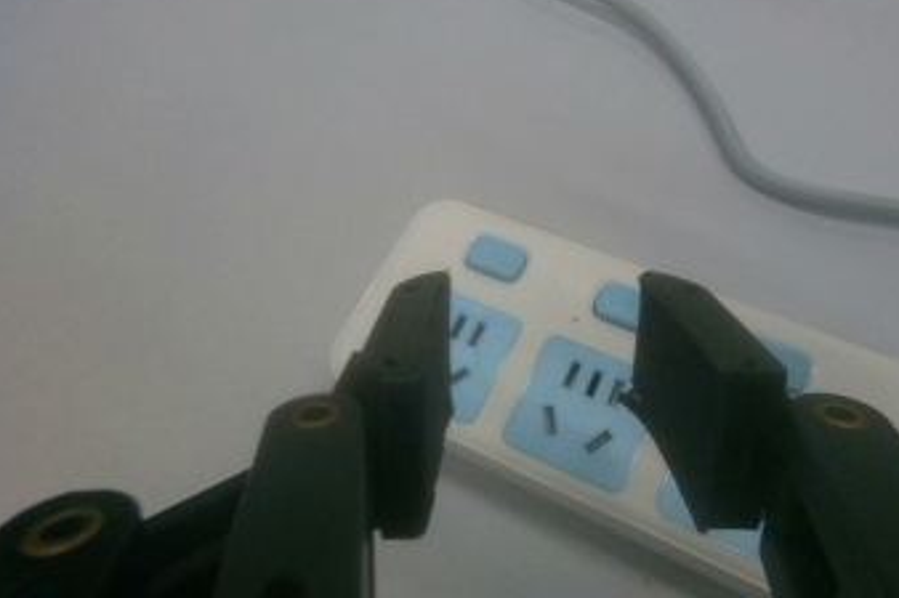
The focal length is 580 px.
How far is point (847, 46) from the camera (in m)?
0.248
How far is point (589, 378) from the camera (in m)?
0.159
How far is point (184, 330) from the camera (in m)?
0.208
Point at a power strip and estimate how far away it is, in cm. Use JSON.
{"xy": [543, 322], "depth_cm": 16.8}
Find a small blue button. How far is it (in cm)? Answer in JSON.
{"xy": [496, 256], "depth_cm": 17.7}
